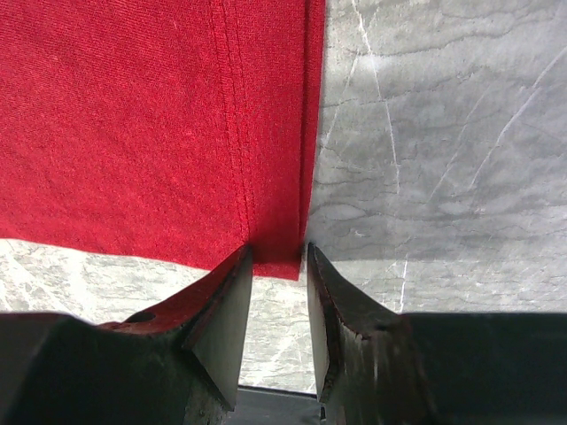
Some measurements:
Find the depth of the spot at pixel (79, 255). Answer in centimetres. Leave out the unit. 17.8
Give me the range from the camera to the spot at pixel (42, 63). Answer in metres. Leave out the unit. 0.107
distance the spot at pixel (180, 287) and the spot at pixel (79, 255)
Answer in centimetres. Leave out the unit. 5.4
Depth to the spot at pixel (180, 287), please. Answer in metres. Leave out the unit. 0.185
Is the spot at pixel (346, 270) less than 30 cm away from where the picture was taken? yep
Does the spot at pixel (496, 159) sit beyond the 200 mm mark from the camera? nope
